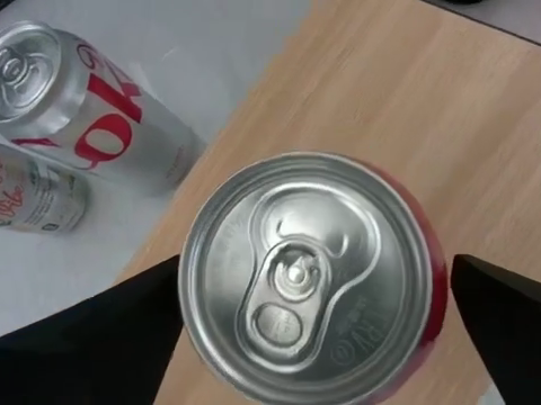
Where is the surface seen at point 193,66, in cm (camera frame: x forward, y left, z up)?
(30.4, 6.3, 11.2)

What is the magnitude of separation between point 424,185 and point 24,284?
31.5 centimetres

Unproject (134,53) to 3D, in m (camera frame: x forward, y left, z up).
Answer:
(0.325, 0.119, 0.131)

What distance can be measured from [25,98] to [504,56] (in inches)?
9.58

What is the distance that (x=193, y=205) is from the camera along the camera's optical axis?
21.9cm

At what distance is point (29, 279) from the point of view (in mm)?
304

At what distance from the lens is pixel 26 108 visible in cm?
17.5

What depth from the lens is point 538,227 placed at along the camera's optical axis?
6.58 inches

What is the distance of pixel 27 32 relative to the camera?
0.184 meters

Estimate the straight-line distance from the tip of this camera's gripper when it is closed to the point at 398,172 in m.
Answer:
0.105

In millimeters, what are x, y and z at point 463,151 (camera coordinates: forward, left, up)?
(184, -100, 27)

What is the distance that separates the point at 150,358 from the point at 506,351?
0.081m

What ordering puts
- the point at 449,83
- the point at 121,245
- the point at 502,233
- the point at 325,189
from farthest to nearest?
the point at 121,245
the point at 449,83
the point at 502,233
the point at 325,189

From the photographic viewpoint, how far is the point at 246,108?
0.224 m

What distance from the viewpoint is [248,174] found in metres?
0.093

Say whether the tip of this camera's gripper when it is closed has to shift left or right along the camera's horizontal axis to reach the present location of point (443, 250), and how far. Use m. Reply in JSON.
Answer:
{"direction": "right", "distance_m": 0.071}

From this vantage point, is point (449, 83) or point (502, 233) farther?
point (449, 83)

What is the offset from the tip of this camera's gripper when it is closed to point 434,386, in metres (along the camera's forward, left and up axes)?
(0.056, -0.062, -0.065)

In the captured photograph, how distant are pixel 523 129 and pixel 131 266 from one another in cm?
22.9

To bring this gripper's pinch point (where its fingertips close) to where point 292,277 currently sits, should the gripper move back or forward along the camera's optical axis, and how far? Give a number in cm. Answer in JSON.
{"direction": "back", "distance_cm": 2.3}

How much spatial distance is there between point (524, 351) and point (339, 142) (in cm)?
14.6

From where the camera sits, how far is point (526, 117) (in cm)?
17.9

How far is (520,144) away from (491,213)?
0.126 feet

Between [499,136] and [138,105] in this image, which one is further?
[138,105]

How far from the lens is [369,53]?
0.211m

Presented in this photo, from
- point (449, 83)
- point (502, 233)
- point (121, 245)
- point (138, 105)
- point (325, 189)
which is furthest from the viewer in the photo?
point (121, 245)
